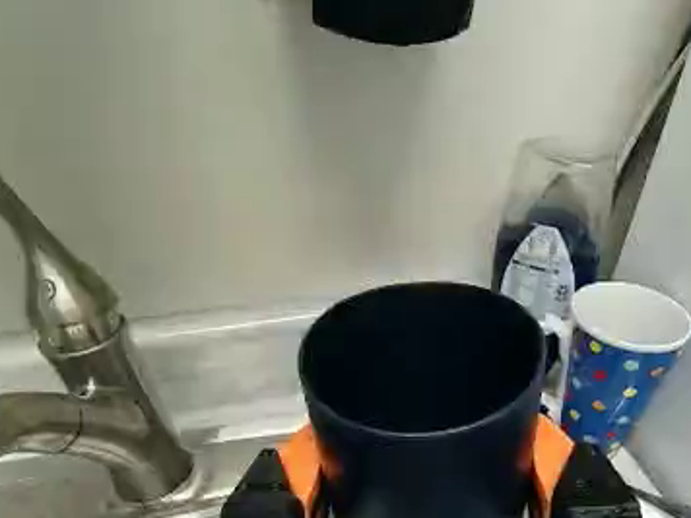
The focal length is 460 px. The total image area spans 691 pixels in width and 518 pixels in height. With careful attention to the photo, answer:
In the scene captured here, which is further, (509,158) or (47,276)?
(509,158)

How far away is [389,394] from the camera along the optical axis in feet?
0.481

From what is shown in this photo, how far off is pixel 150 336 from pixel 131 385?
10.7 centimetres

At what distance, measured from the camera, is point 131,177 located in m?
0.380

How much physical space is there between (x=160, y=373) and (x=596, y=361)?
368 mm

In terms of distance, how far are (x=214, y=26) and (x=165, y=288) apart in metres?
0.201

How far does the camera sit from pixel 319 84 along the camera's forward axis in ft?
1.197

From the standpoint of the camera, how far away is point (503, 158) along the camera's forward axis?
0.404 m

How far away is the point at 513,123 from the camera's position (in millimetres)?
388

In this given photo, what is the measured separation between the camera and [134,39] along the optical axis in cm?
34.3

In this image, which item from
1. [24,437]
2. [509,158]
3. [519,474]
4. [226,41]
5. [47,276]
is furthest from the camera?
[509,158]

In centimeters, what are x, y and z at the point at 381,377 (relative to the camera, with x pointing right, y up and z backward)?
(1.1, -3.8, -14.5)

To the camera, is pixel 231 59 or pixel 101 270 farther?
pixel 101 270

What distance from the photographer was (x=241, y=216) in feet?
1.322

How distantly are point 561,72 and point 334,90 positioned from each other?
176 millimetres

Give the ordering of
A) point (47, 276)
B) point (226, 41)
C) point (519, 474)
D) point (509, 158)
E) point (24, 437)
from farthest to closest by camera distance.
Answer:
point (509, 158)
point (226, 41)
point (47, 276)
point (24, 437)
point (519, 474)

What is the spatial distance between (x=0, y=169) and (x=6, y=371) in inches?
6.42

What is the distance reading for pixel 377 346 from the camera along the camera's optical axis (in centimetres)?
14.2

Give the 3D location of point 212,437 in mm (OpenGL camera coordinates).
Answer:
(-118, -161, -419)

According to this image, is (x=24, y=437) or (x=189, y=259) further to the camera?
(x=189, y=259)

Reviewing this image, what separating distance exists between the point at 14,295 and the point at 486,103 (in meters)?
0.399

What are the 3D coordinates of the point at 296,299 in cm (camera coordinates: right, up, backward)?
(-4.4, -4.0, -44.4)

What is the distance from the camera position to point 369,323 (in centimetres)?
13.9
